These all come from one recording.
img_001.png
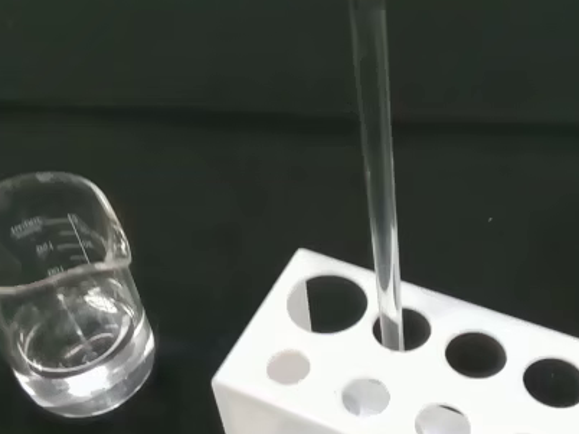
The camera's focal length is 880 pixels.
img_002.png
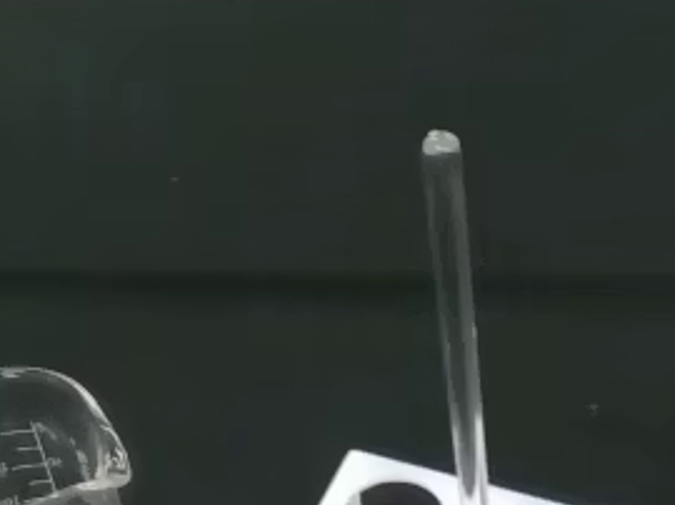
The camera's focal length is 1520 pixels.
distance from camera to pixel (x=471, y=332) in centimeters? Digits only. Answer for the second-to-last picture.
31.8
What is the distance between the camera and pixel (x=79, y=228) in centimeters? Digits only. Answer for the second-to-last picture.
40.3
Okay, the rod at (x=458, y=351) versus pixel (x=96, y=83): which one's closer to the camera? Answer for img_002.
rod at (x=458, y=351)
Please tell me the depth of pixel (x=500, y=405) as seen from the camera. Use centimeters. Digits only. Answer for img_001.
29.4
